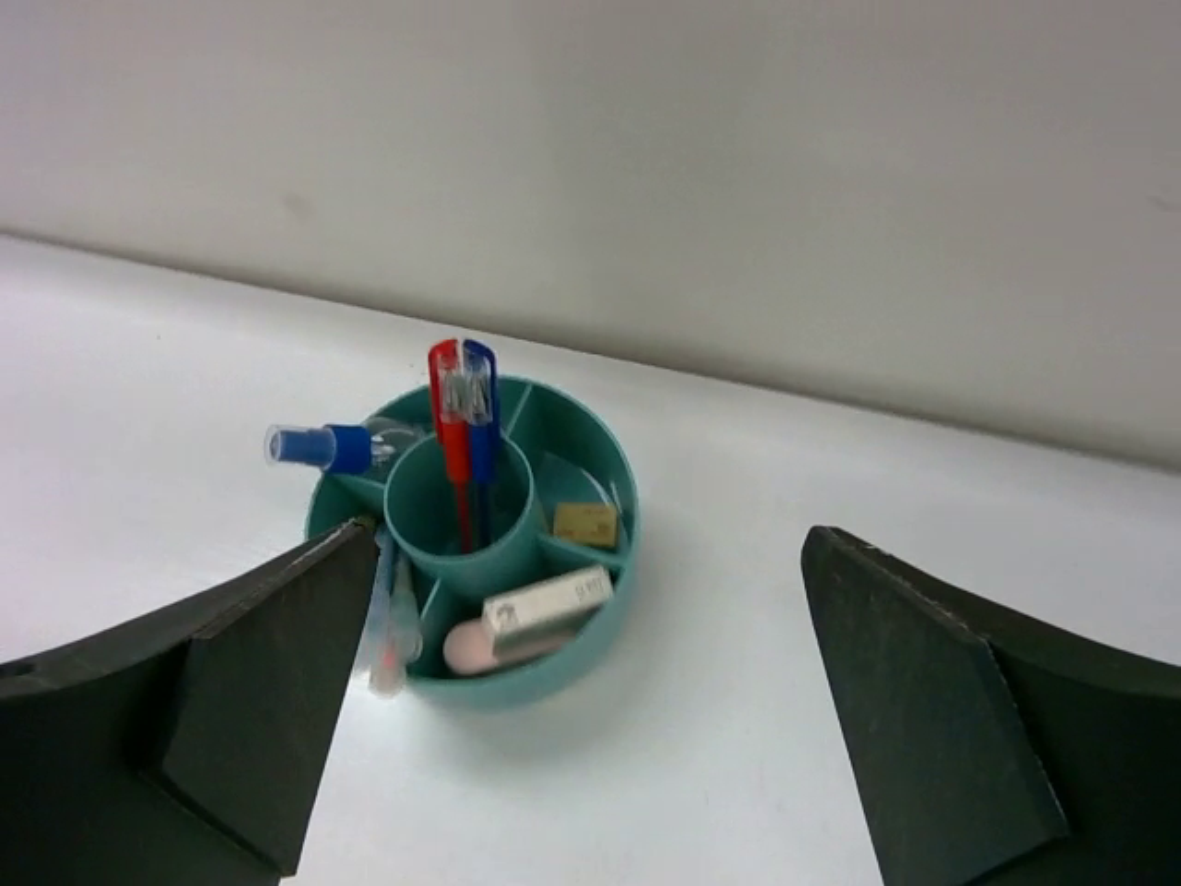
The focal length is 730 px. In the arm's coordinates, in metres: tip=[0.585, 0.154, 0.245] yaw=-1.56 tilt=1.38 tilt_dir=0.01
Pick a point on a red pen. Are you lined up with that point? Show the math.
Red pen: at (443, 394)
Going straight down, the gripper lands at: (601, 728)
Error right in the image ≈ -0.058 m
Error up in the image ≈ 0.100 m
Image right, in the arm's axes = (cos(yaw), sin(yaw)) = (cos(-1.56), sin(-1.56)) = (0.011, -1.000)
Image up, in the arm's axes = (-sin(yaw), cos(yaw)) = (1.000, 0.011)
Move = error right × image right + error up × image up = -0.058 × (0.011, -1.000) + 0.100 × (1.000, 0.011) = (0.099, 0.059) m
Target = tip + move = (0.585, 0.154) + (0.099, 0.059) = (0.684, 0.213) m
Distance to move = √(0.099² + 0.059²) = 0.115 m
Lined up (within 0.02 m)? 0.115 ≥ 0.02, so no
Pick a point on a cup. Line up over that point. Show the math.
Cup: at (617, 484)
Going straight down, the gripper lands at: (601, 728)
Error right in the image ≈ 0.009 m
Error up in the image ≈ 0.102 m
Image right, in the arm's axes = (cos(yaw), sin(yaw)) = (cos(-1.56), sin(-1.56)) = (0.011, -1.000)
Image up, in the arm's axes = (-sin(yaw), cos(yaw)) = (1.000, 0.011)
Move = error right × image right + error up × image up = 0.009 × (0.011, -1.000) + 0.102 × (1.000, 0.011) = (0.102, -0.008) m
Target = tip + move = (0.585, 0.154) + (0.102, -0.008) = (0.687, 0.146) m
Distance to move = √(0.102² + (-0.008)²) = 0.102 m
Lined up before the move (within 0.02 m)? 0.102 ≥ 0.02, so no
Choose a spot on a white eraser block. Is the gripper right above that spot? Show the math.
White eraser block: at (547, 606)
Going straight down, the gripper lands at: (601, 728)
Error right in the image ≈ -0.021 m
Error up in the image ≈ 0.032 m
Image right, in the arm's axes = (cos(yaw), sin(yaw)) = (cos(-1.56), sin(-1.56)) = (0.011, -1.000)
Image up, in the arm's axes = (-sin(yaw), cos(yaw)) = (1.000, 0.011)
Move = error right × image right + error up × image up = -0.021 × (0.011, -1.000) + 0.032 × (1.000, 0.011) = (0.032, 0.021) m
Target = tip + move = (0.585, 0.154) + (0.032, 0.021) = (0.617, 0.175) m
Distance to move = √(0.032² + 0.021²) = 0.038 m
Lined up (within 0.02 m)? 0.038 ≥ 0.02, so no
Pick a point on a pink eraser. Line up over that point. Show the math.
Pink eraser: at (467, 650)
Going straight down, the gripper lands at: (601, 728)
Error right in the image ≈ -0.054 m
Error up in the image ≈ 0.018 m
Image right, in the arm's axes = (cos(yaw), sin(yaw)) = (cos(-1.56), sin(-1.56)) = (0.011, -1.000)
Image up, in the arm's axes = (-sin(yaw), cos(yaw)) = (1.000, 0.011)
Move = error right × image right + error up × image up = -0.054 × (0.011, -1.000) + 0.018 × (1.000, 0.011) = (0.017, 0.054) m
Target = tip + move = (0.585, 0.154) + (0.017, 0.054) = (0.602, 0.208) m
Distance to move = √(0.017² + 0.054²) = 0.057 m
Lined up before the move (within 0.02 m)? 0.057 ≥ 0.02, so no
